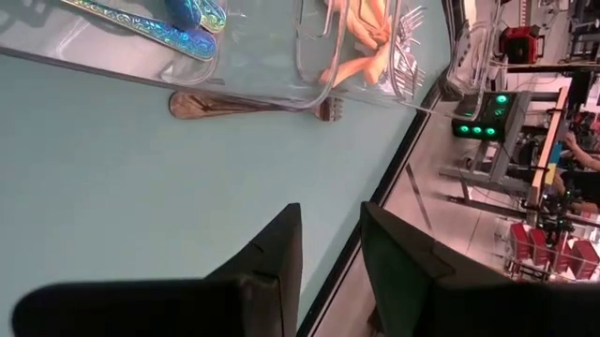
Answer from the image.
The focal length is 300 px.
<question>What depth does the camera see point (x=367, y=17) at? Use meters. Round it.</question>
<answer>0.33 m.</answer>
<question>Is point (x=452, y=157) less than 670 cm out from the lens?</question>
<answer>Yes.</answer>
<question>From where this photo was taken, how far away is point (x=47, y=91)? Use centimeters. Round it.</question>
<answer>16 cm.</answer>
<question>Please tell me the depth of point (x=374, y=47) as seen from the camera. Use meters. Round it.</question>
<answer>0.35 m.</answer>
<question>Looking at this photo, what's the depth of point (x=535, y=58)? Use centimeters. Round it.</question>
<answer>375 cm.</answer>
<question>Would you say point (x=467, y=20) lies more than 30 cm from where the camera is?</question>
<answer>Yes.</answer>
